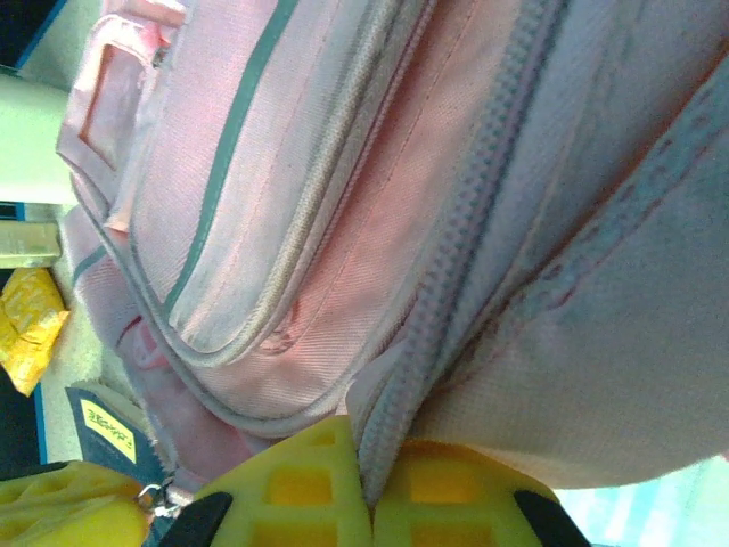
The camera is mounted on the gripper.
viewer distance to the surface at (52,476) - 14.7cm
viewer distance to the surface at (59,445) - 54.1cm
viewer distance to the surface at (146,463) - 36.7cm
viewer distance to the surface at (358,478) - 6.7cm
viewer distance to the surface at (573,262) - 7.8cm
viewer distance to the surface at (33,214) - 52.4cm
distance from camera to the surface at (99,396) - 40.9cm
d(the surface at (573,262), the surface at (59,445)) - 65.4cm
